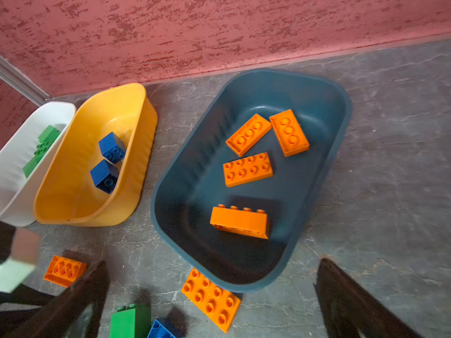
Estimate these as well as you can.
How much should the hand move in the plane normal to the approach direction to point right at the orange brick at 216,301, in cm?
0.9 centimeters to the right and 14.9 centimeters down

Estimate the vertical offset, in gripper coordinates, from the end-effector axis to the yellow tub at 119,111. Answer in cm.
3.9 centimeters down

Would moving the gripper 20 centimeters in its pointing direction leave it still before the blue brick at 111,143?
Yep

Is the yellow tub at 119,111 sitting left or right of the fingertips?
Left

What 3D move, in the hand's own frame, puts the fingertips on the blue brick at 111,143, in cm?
17.0 centimeters to the left, 6.8 centimeters down and 28.4 centimeters forward

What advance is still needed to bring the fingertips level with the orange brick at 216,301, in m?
Approx. 0.075 meters

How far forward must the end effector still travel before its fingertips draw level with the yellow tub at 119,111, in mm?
Approx. 379 millimeters

